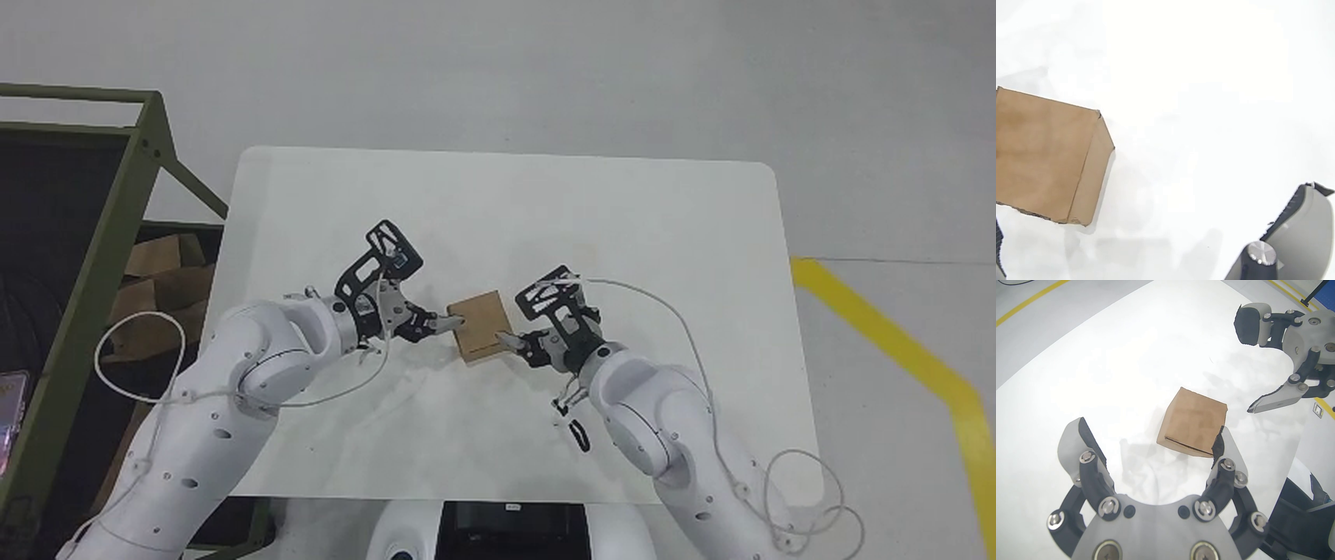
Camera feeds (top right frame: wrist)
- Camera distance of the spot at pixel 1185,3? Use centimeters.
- The camera is 30.9 centimeters from the spot at pixel 1185,3.
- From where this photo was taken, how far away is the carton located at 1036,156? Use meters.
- Estimated at 0.162 meters.
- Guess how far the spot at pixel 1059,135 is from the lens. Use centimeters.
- Roughly 16.9 centimeters.
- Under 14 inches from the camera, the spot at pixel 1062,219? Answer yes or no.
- Yes.
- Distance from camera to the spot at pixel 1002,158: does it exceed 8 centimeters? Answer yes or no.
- Yes.
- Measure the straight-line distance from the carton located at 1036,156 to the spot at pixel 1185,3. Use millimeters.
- The distance is about 242 millimeters.
